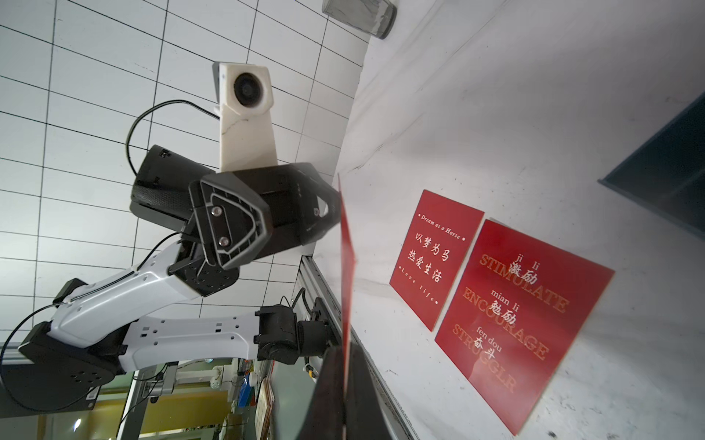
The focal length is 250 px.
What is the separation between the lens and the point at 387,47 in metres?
0.529

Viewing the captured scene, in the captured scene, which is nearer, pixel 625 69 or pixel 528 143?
pixel 625 69

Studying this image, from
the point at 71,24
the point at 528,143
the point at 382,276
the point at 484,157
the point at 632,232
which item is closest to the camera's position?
the point at 632,232

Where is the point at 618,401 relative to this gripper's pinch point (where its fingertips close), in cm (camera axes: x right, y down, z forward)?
(17.0, 5.5, 5.8)

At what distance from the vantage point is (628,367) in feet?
0.499

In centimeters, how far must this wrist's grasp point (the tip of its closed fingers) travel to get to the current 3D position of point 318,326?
42.9

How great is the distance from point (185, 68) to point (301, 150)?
1.035ft

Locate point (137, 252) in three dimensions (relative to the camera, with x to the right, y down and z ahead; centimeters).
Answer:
(-50.9, 7.3, 60.7)

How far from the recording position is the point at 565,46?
218mm

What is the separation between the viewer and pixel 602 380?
6.33 inches

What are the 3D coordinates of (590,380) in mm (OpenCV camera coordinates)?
(165, 101, 165)

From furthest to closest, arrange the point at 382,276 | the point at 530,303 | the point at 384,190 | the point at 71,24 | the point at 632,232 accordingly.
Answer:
the point at 71,24
the point at 384,190
the point at 382,276
the point at 530,303
the point at 632,232

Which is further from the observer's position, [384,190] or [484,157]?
[384,190]

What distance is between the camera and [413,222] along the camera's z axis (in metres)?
0.354

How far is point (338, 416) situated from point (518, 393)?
21.4 cm

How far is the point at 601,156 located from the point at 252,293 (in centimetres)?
78.6

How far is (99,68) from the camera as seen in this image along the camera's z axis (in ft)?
1.676

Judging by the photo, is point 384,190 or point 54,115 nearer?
point 384,190

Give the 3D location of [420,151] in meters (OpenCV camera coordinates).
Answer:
(0.113, -0.096, 0.369)

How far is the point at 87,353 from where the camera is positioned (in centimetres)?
32.1

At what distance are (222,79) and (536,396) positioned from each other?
1.061 feet

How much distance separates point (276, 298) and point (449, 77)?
715mm

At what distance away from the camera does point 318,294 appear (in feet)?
2.022

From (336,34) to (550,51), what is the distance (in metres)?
0.600

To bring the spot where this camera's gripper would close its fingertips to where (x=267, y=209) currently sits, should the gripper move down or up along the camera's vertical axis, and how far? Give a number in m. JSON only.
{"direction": "up", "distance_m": 0.056}

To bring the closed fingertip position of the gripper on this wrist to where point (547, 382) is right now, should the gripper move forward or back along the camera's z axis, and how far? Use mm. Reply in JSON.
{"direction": "forward", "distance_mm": 90}

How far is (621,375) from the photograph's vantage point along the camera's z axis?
0.154 meters
